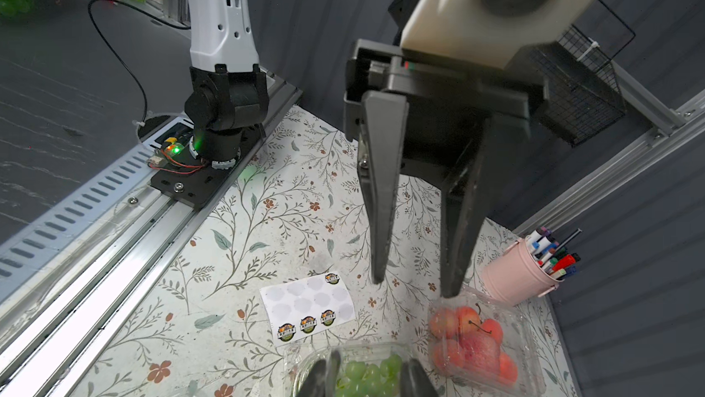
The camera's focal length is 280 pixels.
In order to align with the white sticker sheet at [306, 308], should the arm translate left or right? Tell me briefly.

Looks like left.

Tell me the along-axis distance from the gripper's tips to the white sticker sheet at [306, 308]. Answer in centimetres. Tell me briefly.

21.4 cm in the pointing direction.

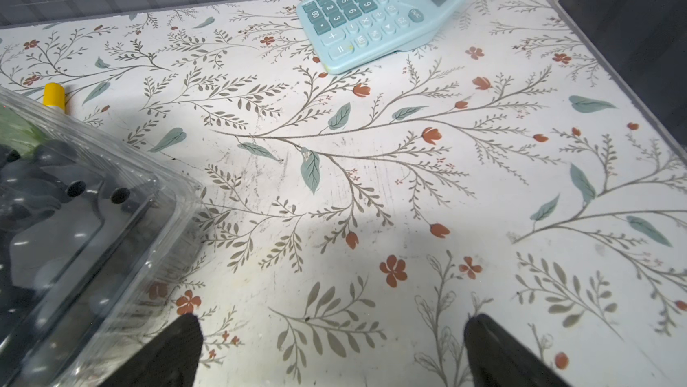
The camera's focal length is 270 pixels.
In order to align with the marker at [53, 95], should the arm translate left or right? Tell me briefly.

Looks like left.

Tell me the along-axis distance from the gripper's tips to the marker at [53, 95]. Answer in centimetres. Tell me briefly.

19.9 cm in the pointing direction.

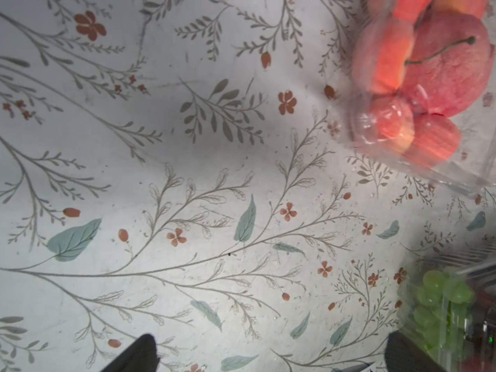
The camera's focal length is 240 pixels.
In order to align with the strawberry box at [444, 92], should the arm translate left or right? Tell me briefly.

Looks like right.

Tell me the along-axis distance from the gripper's tips to the strawberry box at [444, 92]. Answer in centimetres. Tell me briefly.

12.5 cm in the pointing direction.

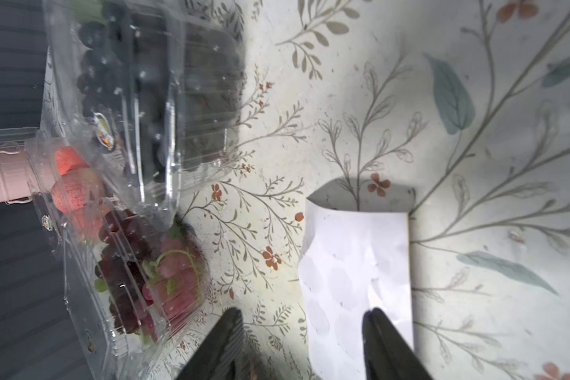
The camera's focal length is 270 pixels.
In order to align with the white sticker sheet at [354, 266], should the arm translate left or right? Tell me briefly.

Looks like right.

Tell me the along-axis distance from the gripper's tips to the white sticker sheet. Answer in centimetres. Tell me briefly.

4.8 cm in the pointing direction.

